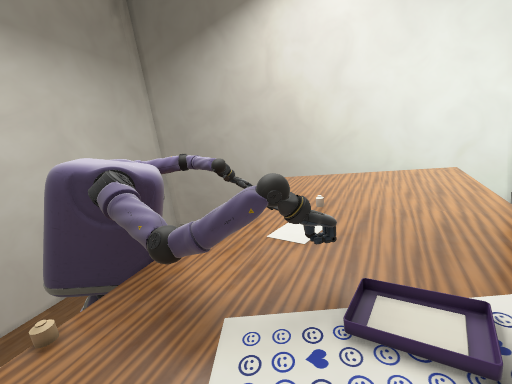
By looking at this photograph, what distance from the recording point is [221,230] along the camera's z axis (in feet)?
1.848

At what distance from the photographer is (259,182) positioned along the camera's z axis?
54.8cm

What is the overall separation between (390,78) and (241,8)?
1.453 m

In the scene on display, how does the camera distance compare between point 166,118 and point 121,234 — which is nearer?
point 121,234

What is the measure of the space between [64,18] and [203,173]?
1.810 m

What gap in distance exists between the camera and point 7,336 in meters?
1.819

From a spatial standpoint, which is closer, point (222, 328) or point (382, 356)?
point (382, 356)

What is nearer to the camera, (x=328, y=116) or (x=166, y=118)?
(x=328, y=116)

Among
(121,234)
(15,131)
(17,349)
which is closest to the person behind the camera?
(121,234)

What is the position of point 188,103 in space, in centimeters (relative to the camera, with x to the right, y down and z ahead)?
(-73.3, -96.1, 290.2)

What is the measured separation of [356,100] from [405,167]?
703 millimetres

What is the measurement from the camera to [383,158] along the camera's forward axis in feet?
7.582

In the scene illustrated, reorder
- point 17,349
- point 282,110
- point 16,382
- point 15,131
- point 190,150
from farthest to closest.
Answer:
point 190,150
point 282,110
point 15,131
point 17,349
point 16,382

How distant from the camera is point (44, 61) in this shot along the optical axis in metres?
2.116

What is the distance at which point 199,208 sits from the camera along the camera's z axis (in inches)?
127.52

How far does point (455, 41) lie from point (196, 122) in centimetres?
233.8

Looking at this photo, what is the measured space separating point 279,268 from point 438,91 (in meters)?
2.089

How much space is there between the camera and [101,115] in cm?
254.6

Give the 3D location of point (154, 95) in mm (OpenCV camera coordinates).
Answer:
(-1155, -1098, 3044)

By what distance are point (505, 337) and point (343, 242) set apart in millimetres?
441

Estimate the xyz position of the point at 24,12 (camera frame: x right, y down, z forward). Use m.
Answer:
(-1.735, -1.346, 2.005)

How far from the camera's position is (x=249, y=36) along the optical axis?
2.464m

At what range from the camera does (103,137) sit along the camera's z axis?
8.389ft
